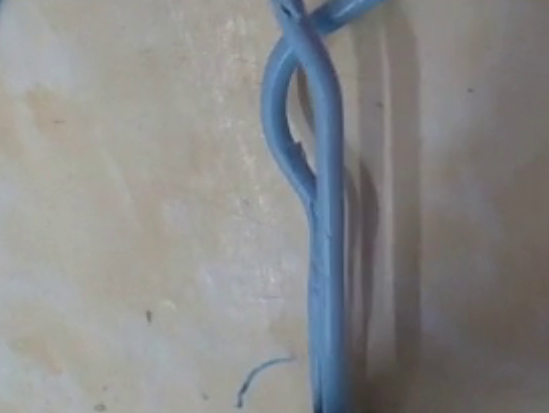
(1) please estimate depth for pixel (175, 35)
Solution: 5.2 in.
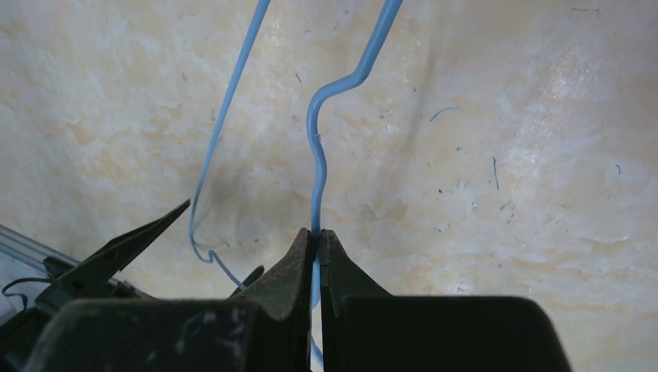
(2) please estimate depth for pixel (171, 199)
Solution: 14.3 in.
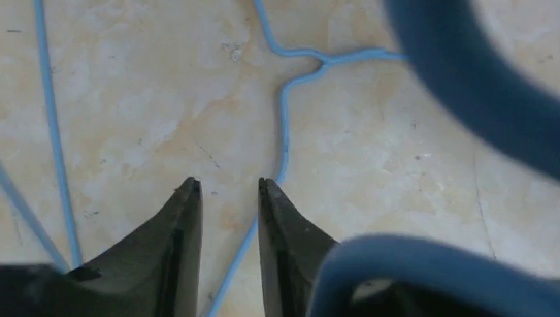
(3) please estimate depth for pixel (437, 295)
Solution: 1.4 in.
